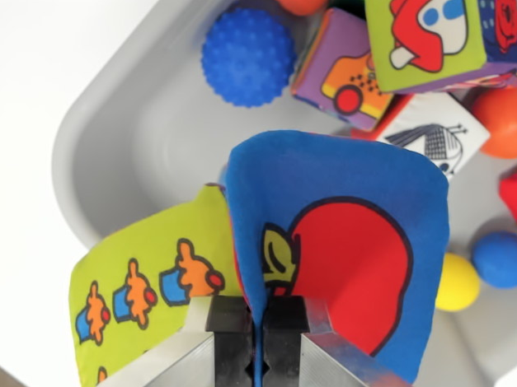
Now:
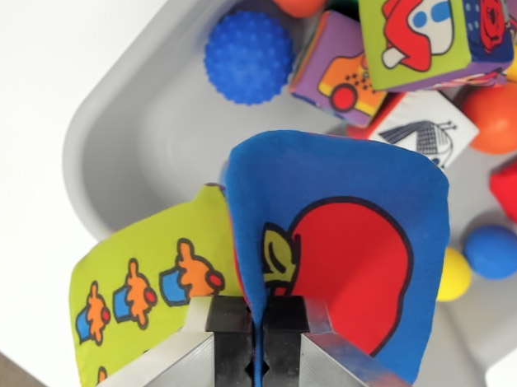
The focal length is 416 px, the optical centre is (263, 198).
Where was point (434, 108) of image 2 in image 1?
[443, 110]
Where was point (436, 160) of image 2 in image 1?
[445, 166]
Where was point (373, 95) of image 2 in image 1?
[380, 97]
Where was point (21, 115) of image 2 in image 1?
[10, 118]
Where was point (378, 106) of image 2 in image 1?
[385, 109]
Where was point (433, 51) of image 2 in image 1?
[445, 51]
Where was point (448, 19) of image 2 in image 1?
[461, 16]
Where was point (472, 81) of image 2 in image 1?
[485, 83]
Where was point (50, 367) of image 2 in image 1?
[43, 377]
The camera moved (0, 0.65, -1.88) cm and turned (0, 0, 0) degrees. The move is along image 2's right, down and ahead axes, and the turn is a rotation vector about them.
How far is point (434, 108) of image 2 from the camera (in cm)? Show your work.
Match in image 1: (443, 110)
Lens distortion: small
With the camera's turn undone = (443, 110) rotated by (0, 0, 0) degrees = (443, 110)
Shift in x = 443 − 434 = 9 px, too small to triangulate
Depth by eye ≈ 38.1 cm
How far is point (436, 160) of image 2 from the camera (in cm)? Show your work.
Match in image 1: (445, 166)
Lens distortion: small
With the camera's turn undone = (445, 166) rotated by (0, 0, 0) degrees = (445, 166)
Shift in x = 445 − 436 = 9 px, too small to triangulate
Depth by eye ≈ 39.5 cm
